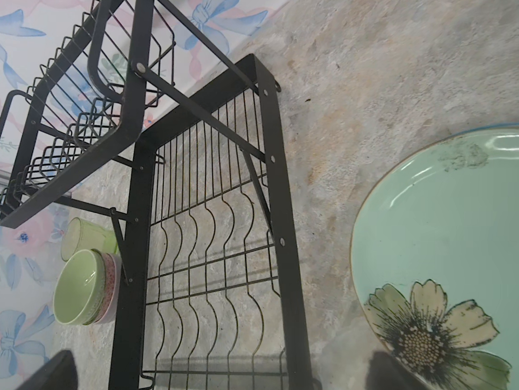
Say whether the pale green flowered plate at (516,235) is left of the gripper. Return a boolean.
false

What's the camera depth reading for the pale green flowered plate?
approximately 0.235 m

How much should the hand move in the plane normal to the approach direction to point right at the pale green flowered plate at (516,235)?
right: 0.230 m and down: 0.046 m

